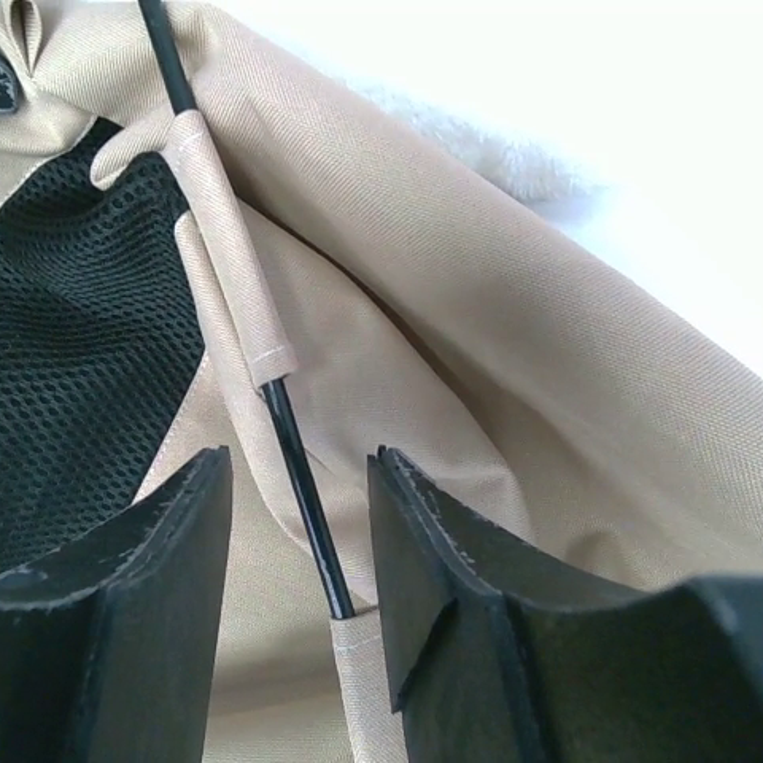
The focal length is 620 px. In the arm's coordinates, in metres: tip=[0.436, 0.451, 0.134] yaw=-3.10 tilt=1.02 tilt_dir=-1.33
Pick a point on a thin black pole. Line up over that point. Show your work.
Thin black pole: at (178, 88)
Where the gripper would land: (336, 461)
Error right in the picture: about -0.032 m
Error up in the picture: about 0.100 m
Picture right, in the arm's axes = (cos(yaw), sin(yaw)) = (cos(-3.10), sin(-3.10)) = (-0.999, -0.042)
Picture up, in the arm's axes = (-sin(yaw), cos(yaw)) = (0.042, -0.999)
Move = error right * picture right + error up * picture up = -0.032 * (-0.999, -0.042) + 0.100 * (0.042, -0.999) = (0.036, -0.099) m
Goal = tip + move = (0.436, 0.451) + (0.036, -0.099) = (0.472, 0.352) m
Length of the move = sqrt(0.036^2 + (-0.099)^2) = 0.105 m
Lined up already (within 0.02 m)? 0.105 >= 0.02, so no
